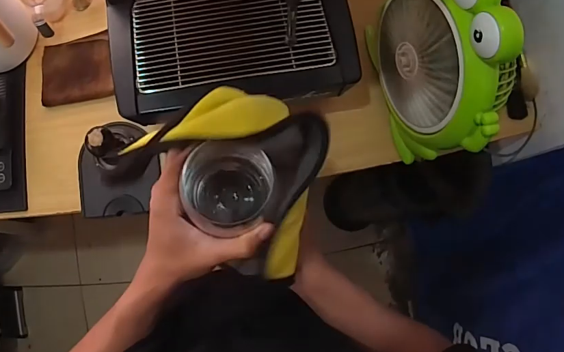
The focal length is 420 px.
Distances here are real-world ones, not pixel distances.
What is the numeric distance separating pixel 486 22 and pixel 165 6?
0.39m

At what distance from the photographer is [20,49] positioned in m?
0.58

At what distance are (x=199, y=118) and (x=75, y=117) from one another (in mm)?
420

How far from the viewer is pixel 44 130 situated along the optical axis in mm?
590

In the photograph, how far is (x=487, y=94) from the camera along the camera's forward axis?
42.6 centimetres

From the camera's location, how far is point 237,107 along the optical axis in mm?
282

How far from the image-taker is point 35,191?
1.884 feet

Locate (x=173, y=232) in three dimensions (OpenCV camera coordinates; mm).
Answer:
(-91, 50, 349)

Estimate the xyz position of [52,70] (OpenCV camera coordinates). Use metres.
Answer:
(-0.372, -0.164, 0.595)

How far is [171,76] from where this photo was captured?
1.604 feet

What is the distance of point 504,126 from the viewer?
0.68 m

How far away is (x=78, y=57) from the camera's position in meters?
0.60

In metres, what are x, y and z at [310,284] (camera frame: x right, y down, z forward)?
(0.029, 0.103, 0.386)

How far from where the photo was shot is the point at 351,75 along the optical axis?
19.95 inches
